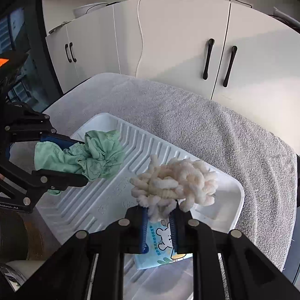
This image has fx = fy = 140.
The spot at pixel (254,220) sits 14cm from the camera.
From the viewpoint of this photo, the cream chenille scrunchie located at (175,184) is 10cm away.
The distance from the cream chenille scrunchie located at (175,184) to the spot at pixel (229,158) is 16cm.
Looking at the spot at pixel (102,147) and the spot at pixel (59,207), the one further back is the spot at pixel (59,207).
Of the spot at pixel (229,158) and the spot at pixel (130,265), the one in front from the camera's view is the spot at pixel (130,265).
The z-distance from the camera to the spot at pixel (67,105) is 34cm.
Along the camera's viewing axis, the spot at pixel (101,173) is 14cm out.
